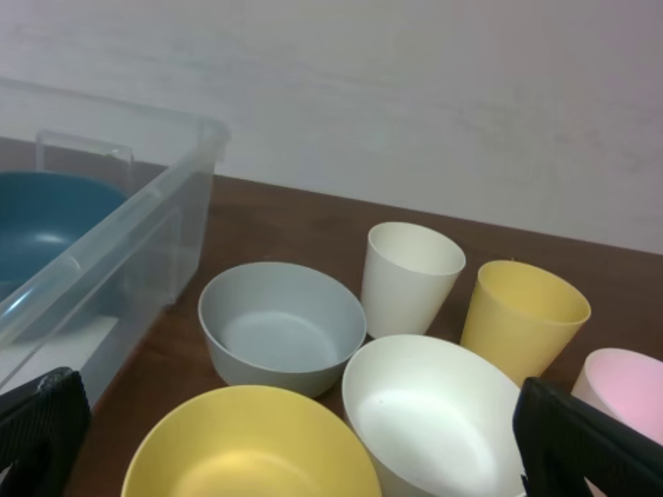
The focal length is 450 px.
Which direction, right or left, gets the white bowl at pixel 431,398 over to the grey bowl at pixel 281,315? left
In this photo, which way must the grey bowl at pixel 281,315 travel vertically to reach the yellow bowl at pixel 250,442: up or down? down
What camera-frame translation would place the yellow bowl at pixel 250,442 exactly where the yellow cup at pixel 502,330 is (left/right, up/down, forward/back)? right by 16.8 centimetres, then up by 5.7 centimetres, then forward by 4.4 centimetres
